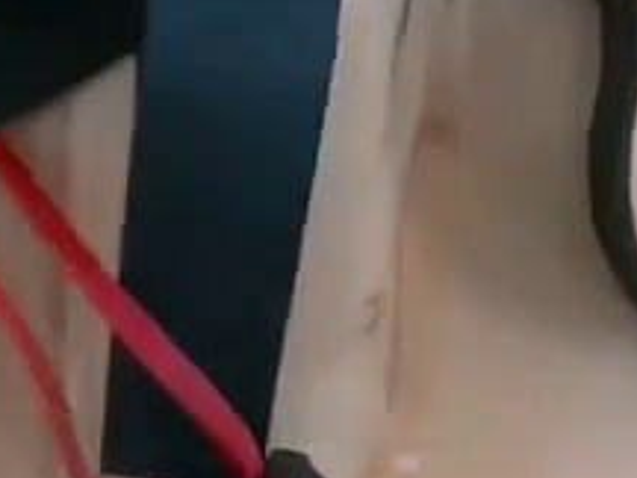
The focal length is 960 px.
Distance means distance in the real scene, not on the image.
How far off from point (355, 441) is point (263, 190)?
3.6 centimetres

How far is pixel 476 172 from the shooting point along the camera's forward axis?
0.362ft

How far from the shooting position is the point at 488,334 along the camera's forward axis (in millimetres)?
113

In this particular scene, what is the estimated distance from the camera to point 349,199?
111mm

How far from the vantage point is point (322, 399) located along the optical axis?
0.115 metres

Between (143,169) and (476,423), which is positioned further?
(476,423)

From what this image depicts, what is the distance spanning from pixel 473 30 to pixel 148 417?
0.054 m

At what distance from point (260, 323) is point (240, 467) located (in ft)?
0.049

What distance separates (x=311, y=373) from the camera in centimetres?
11.4

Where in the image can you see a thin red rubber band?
(25, 190)

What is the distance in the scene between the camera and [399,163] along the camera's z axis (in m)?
0.111

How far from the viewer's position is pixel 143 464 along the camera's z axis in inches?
4.07

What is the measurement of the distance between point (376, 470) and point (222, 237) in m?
0.038

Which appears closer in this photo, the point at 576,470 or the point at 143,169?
the point at 143,169

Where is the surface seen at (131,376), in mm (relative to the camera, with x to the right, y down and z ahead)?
(-20, 15, 100)

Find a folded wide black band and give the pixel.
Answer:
(207,181)

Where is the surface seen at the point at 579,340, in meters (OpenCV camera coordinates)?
(0.029, 0.012, 0.113)

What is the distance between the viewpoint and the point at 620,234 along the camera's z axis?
105 millimetres
